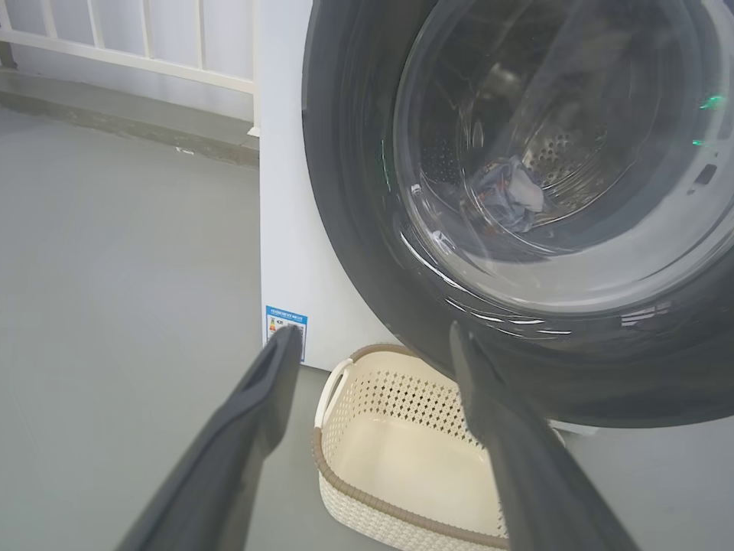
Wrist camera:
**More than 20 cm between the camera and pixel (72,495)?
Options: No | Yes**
Yes

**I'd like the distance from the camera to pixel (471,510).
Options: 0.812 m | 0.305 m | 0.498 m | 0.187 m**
0.498 m

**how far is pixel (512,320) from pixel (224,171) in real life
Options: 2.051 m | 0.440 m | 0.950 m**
0.950 m

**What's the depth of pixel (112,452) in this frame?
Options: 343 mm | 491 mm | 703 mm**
491 mm

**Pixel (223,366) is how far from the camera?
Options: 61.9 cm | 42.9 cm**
61.9 cm

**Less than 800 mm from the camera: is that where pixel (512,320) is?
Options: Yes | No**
Yes

